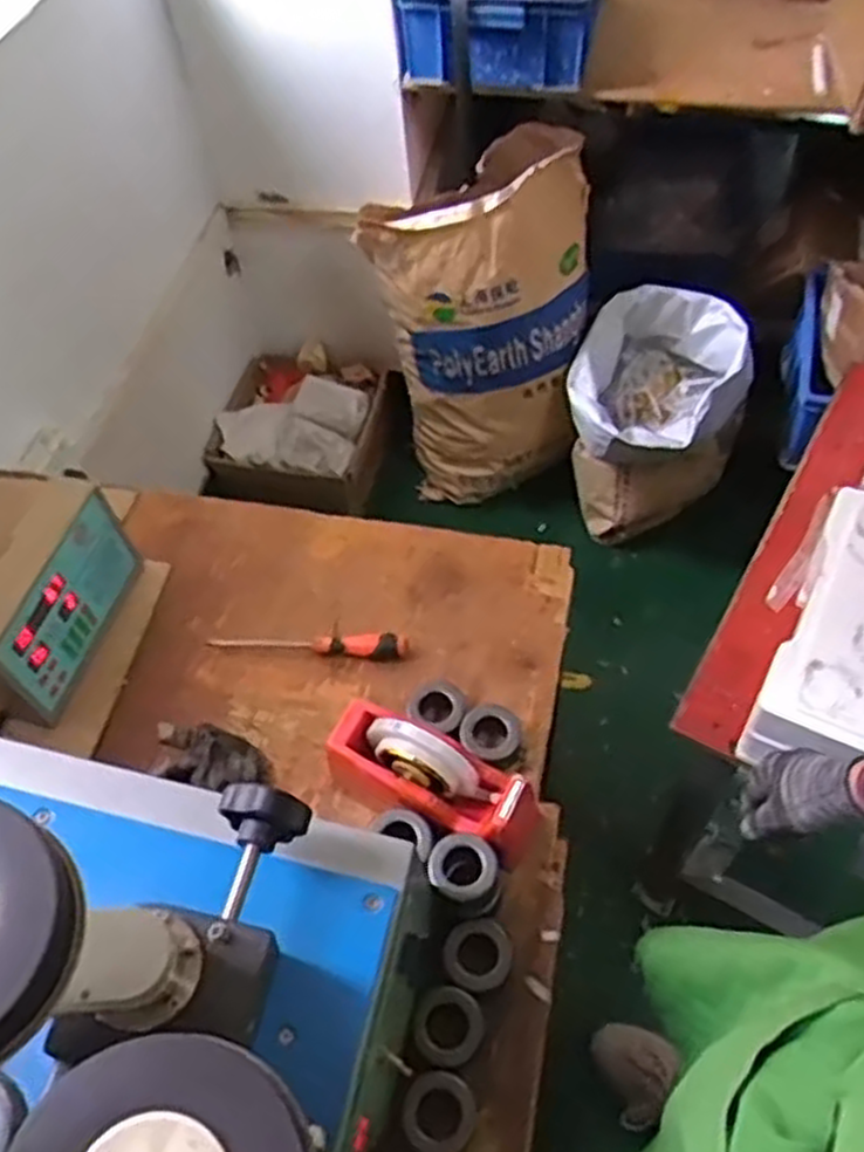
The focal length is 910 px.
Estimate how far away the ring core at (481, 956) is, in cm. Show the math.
Edges: (478, 918), (478, 994)
True size ≈ 6.8 cm
Size in pixels = 994 - 918 = 76 px
Depth = focal length · true size / size in pixels = 910 · 6.8 / 76 = 81.4 cm
